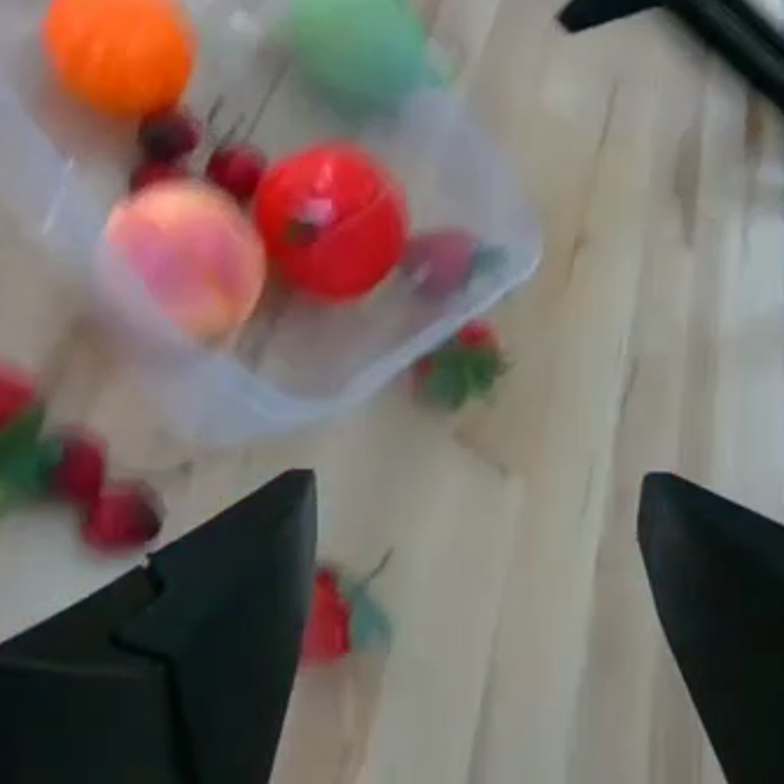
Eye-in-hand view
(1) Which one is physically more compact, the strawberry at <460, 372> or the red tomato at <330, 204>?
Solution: the strawberry
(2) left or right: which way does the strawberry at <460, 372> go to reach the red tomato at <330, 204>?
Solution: left
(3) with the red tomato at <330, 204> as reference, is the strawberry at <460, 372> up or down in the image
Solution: down
